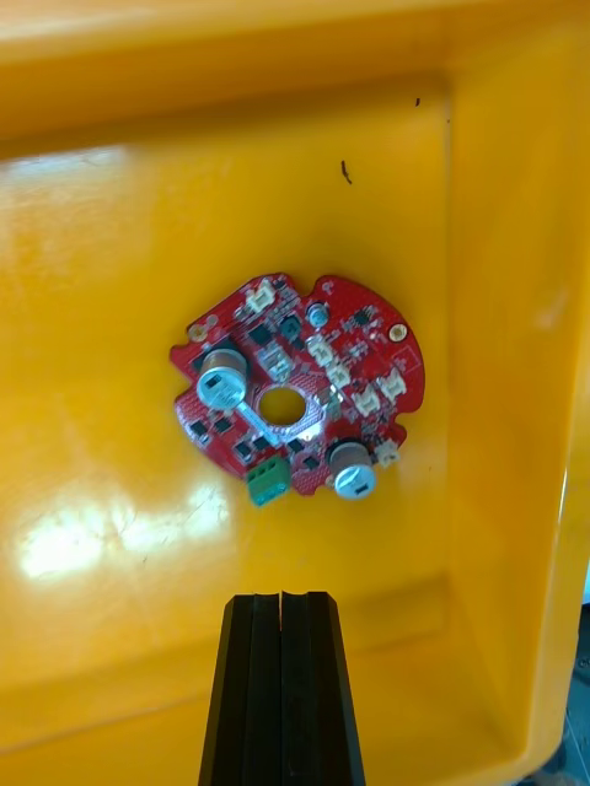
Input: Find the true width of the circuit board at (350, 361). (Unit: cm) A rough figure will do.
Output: Looks like 9 centimetres.
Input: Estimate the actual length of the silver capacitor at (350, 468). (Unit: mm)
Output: 22 millimetres end to end.
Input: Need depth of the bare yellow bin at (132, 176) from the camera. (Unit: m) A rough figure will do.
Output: About 0.15 metres.
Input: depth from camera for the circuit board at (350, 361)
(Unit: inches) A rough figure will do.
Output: Somewhere near 7 inches.
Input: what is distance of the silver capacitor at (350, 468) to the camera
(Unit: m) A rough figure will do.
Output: Looks like 0.18 metres.
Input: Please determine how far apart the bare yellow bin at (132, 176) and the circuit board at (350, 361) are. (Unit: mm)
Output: The distance is about 93 millimetres.
